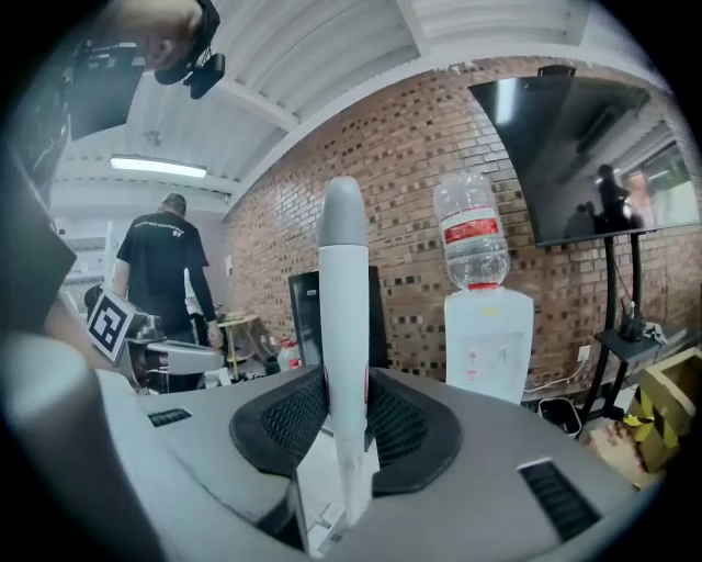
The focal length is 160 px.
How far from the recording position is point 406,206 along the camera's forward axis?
0.973 metres

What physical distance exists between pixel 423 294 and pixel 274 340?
5.931 ft

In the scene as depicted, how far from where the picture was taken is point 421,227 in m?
0.935

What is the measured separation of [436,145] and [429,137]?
8.1 centimetres

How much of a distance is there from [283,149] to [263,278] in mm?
1587

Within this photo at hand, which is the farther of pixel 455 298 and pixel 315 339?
pixel 315 339

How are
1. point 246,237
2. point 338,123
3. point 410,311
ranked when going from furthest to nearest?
point 246,237 > point 338,123 > point 410,311

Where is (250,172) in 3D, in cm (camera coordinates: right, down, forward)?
(-152.3, -161.4, 207.7)

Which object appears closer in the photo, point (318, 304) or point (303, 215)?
point (318, 304)

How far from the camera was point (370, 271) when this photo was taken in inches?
38.99

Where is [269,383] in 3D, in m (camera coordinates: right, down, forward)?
(-0.043, 0.056, 0.075)

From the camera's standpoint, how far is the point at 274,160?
1.715 metres

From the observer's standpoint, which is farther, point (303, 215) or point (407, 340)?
point (303, 215)

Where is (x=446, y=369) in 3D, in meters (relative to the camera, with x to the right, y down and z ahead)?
(0.379, 0.357, 0.549)

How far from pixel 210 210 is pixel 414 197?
342.9 centimetres

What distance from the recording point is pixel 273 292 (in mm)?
1813

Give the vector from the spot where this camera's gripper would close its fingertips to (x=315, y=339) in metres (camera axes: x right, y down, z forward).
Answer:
(-0.183, 0.284, 0.761)

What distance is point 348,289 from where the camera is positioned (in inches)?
3.04

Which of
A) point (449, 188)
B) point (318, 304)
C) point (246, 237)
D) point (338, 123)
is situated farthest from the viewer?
point (246, 237)

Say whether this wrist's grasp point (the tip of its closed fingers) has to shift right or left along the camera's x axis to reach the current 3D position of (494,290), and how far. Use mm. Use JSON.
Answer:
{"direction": "right", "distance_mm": 531}

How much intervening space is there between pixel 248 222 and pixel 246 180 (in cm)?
76.5

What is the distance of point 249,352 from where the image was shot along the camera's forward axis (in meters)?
1.931

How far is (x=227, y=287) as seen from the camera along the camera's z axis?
8.995 ft

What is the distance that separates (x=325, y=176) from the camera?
4.264 feet

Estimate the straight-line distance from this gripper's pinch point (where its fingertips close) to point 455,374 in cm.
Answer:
67.6

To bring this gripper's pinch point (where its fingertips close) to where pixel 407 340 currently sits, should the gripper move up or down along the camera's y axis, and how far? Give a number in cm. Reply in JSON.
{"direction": "down", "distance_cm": 36.0}

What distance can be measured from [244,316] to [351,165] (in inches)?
86.52
